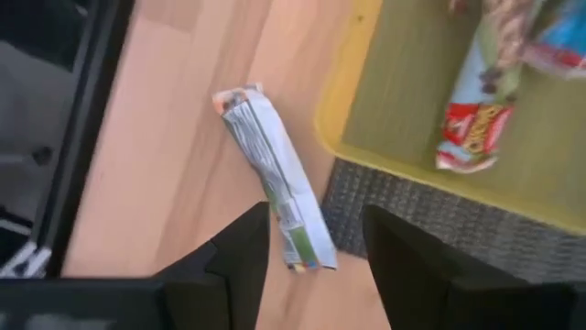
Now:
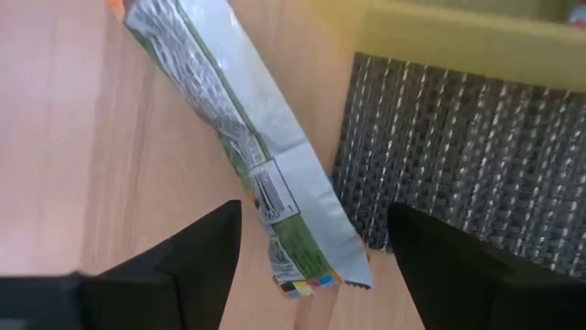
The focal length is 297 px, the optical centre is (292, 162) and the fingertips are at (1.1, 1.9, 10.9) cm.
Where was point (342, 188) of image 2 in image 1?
[326, 215]
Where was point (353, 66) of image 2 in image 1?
[335, 161]
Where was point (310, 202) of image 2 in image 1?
[310, 221]
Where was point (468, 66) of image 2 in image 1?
[391, 173]
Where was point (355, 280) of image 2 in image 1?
[328, 265]
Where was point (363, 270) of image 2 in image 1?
[333, 260]
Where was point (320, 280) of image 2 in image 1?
[309, 263]
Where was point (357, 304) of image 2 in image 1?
[328, 279]
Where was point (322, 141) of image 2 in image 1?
[318, 191]
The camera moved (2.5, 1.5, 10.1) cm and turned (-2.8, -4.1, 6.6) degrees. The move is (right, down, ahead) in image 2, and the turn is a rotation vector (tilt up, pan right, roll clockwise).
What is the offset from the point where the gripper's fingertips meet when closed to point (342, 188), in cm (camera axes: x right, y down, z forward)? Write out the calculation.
Match in image 1: (326, 215)
Lens distortion: small, but the point shifts too little to triangulate reliably
Depth ≈ 12.4 cm
Right of the camera = (x - centre x) * depth / focal length = (342 - 292) * 12.4 / 297 = 2.1 cm
Down from the camera = (y - centre y) * depth / focal length = (188 - 162) * 12.4 / 297 = 1.1 cm
From the fingertips = (right, down, depth) - fingertips = (2.1, 1.1, 12.4) - (1.1, 1.9, 10.9) = (1.0, -0.8, 1.5) cm
Between the fingers? no
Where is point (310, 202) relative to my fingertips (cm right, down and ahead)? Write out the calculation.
Match in image 1: (310, 221)
Lens distortion: small
With the camera's turn undone = (310, 221) rotated by (2.8, 4.1, -6.6) degrees = (337, 203)
Shift in x = 337 - 310 = 27 px
Pixels from centre = 337 - 292 = 45 px
Depth = (focal length * move right - pixels from centre * move ahead) / shift = (297 * 2.5 - 45 * 10.1) / 27 = (742.5 - 454.5) / 27 = 288 / 27 = 10.7 cm
Right of the camera = (x - centre x) * depth / focal length = (310 - 292) * 10.7 / 297 = 0.6 cm
Down from the camera = (y - centre y) * depth / focal length = (202 - 162) * 10.7 / 297 = 1.4 cm
From the fingertips = (right, down, depth) - fingertips = (0.6, 1.4, 10.7) - (1.1, 1.9, 10.9) = (-0.5, -0.5, -0.2) cm
Between the fingers? yes
